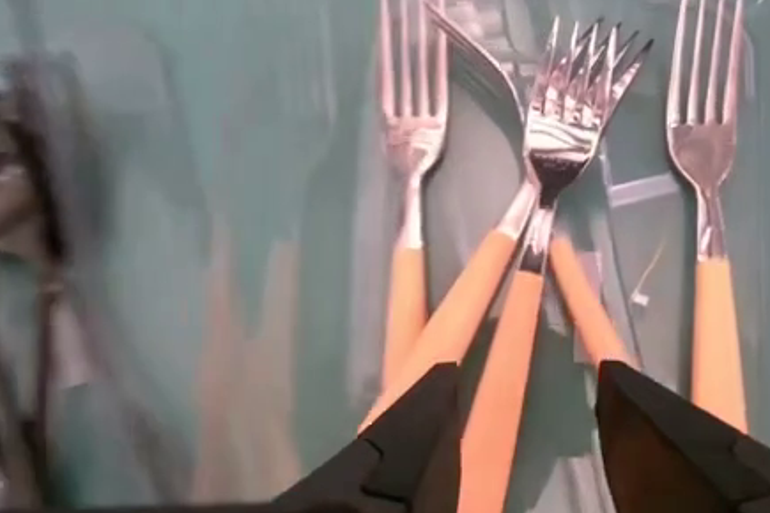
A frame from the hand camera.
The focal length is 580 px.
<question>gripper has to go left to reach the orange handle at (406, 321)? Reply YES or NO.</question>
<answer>YES.</answer>
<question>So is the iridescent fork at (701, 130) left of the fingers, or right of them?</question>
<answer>Right.</answer>
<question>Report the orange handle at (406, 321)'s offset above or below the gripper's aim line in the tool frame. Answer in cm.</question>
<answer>2.1 cm down.</answer>
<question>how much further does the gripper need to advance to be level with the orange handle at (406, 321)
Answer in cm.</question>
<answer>Approximately 9.1 cm.</answer>
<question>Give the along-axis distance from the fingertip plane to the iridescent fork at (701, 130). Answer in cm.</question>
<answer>Approximately 12.2 cm.</answer>
